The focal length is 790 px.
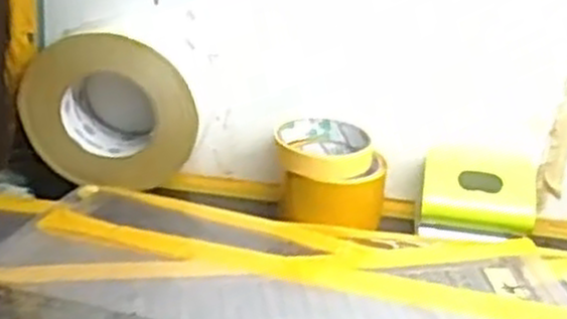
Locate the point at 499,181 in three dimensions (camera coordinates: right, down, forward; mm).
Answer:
(188, 20, 674)

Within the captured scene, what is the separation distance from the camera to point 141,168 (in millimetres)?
722

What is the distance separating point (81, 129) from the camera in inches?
28.63

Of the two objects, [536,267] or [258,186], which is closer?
[536,267]

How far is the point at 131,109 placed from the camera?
0.744 metres

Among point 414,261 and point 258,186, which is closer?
point 414,261

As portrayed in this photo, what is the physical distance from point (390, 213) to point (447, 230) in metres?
0.064

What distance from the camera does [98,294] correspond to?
0.574m

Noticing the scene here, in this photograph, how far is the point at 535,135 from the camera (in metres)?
0.716

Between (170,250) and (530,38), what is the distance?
1.207ft

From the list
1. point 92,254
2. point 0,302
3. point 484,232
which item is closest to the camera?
point 0,302

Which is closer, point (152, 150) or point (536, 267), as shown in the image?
point (536, 267)

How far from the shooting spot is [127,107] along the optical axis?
2.450ft

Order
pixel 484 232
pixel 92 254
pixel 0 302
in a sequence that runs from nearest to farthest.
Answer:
pixel 0 302 → pixel 92 254 → pixel 484 232

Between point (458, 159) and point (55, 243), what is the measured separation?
0.333m

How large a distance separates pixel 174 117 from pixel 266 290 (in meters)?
0.182

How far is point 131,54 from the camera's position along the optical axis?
26.63 inches

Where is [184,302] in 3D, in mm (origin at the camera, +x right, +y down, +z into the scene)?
(-64, 97, 569)

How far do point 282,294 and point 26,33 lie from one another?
326mm

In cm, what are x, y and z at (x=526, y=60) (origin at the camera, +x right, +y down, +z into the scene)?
(22.8, -9.2, 71.4)

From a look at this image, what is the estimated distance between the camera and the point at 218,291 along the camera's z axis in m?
0.582

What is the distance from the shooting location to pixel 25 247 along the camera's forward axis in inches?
24.21

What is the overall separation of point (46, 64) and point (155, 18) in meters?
0.096
